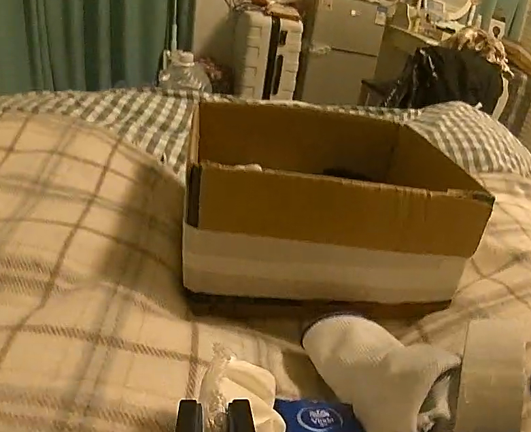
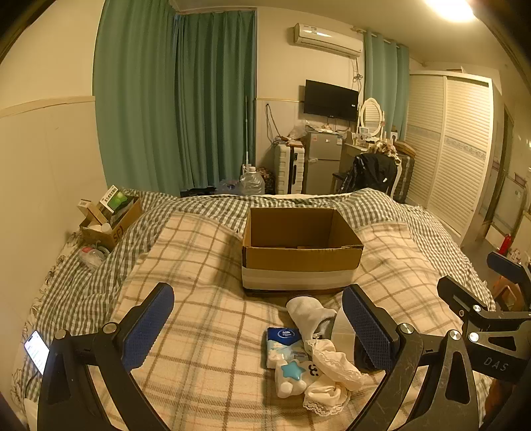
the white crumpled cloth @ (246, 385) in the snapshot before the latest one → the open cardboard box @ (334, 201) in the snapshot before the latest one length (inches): 5.6
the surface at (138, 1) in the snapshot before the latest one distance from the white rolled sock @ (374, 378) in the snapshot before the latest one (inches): 93.8
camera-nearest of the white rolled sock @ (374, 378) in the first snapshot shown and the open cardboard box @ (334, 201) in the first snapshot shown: white rolled sock
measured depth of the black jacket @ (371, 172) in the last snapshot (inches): 55.3
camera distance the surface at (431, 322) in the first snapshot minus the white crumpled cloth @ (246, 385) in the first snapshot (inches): 6.1
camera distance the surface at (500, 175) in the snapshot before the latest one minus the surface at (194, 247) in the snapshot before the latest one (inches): 8.8
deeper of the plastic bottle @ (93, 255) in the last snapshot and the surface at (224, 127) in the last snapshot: surface at (224, 127) in the last snapshot
